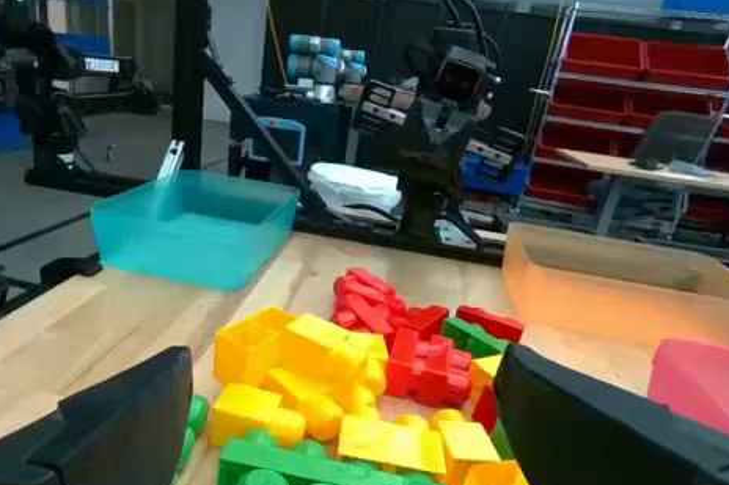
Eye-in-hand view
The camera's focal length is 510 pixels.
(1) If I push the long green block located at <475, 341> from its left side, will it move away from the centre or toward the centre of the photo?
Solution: Away from the centre.
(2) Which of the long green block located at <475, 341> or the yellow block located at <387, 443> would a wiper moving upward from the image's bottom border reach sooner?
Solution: The yellow block.
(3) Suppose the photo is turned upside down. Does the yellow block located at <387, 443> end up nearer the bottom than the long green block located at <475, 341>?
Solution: No.
